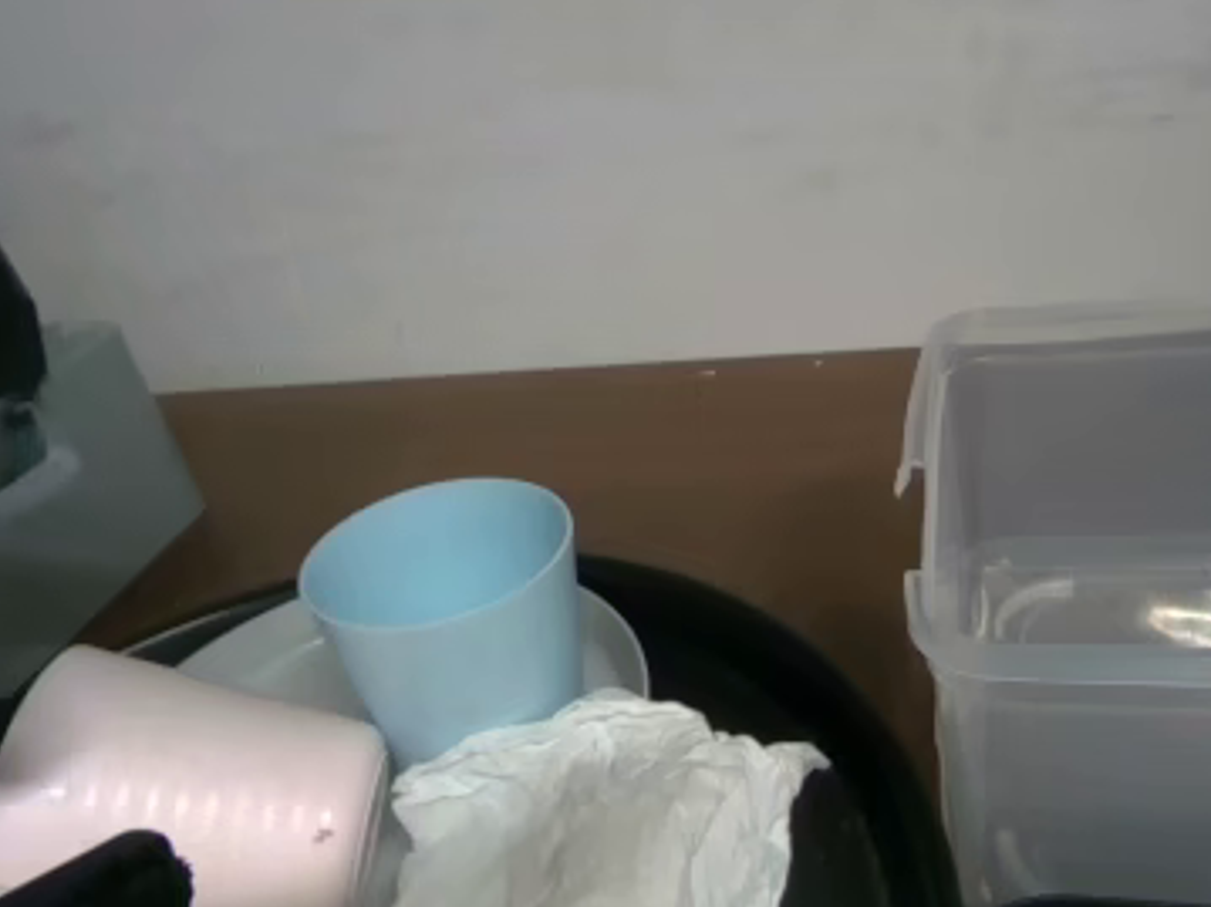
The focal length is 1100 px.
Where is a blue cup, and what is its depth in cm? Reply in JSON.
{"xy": [440, 581], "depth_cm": 34.7}
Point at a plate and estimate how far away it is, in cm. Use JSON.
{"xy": [278, 662], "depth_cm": 40.9}
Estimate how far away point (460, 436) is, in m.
0.600
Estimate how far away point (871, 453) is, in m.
0.517
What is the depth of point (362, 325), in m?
0.669
